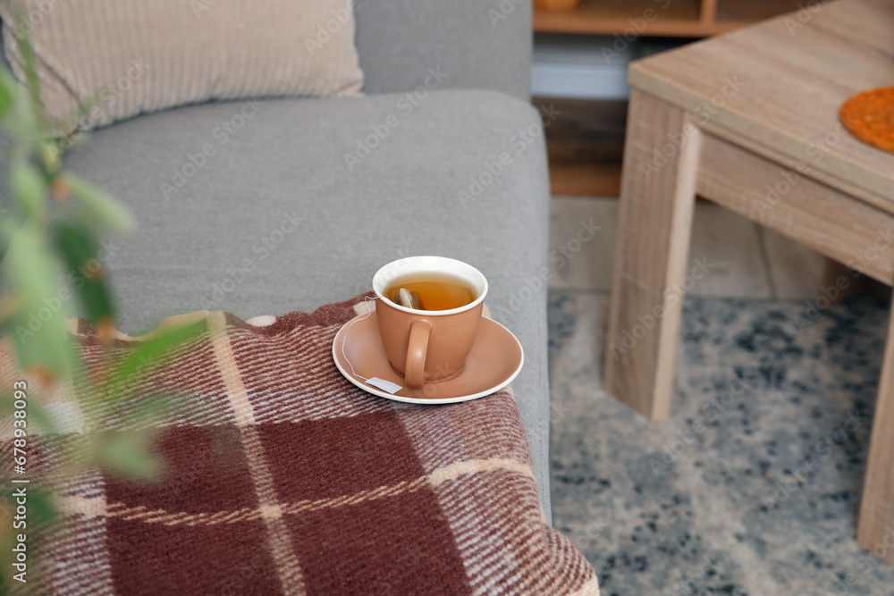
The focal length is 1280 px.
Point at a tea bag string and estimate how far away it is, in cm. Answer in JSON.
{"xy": [349, 331], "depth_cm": 98.7}
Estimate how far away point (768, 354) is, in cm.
177.1
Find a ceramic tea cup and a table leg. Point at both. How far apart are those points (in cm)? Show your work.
Ceramic tea cup: pixel (427, 328), depth ~ 90.4 cm
Table leg: pixel (652, 254), depth ~ 153.6 cm
Difference in the image plane ~ 26.9 cm
Depth difference = 153.6 - 90.4 = 63.2 cm
Straight-line distance = sqrt(difference in the image plane**2 + depth difference**2) = sqrt(26.9**2 + 63.2**2) = 68.7 cm
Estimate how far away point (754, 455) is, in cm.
157.6
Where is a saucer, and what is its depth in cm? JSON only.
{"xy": [463, 387], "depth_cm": 94.5}
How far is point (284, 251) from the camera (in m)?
1.225
